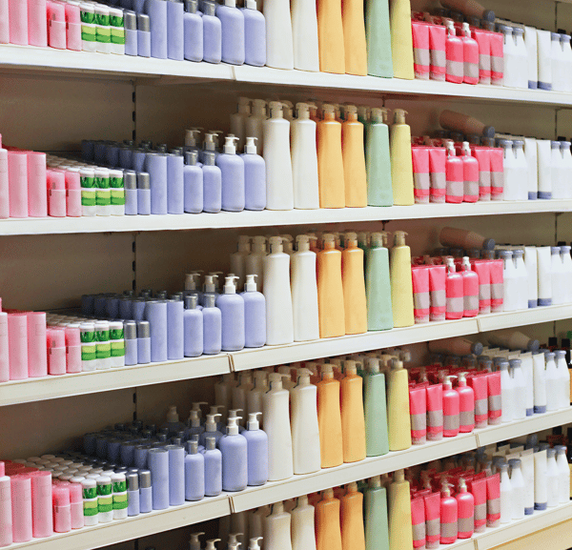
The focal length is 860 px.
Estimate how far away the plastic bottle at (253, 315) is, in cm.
258.6
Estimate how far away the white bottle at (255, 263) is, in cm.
272.1
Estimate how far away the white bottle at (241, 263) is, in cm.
277.9
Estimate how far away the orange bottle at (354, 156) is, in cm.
284.4
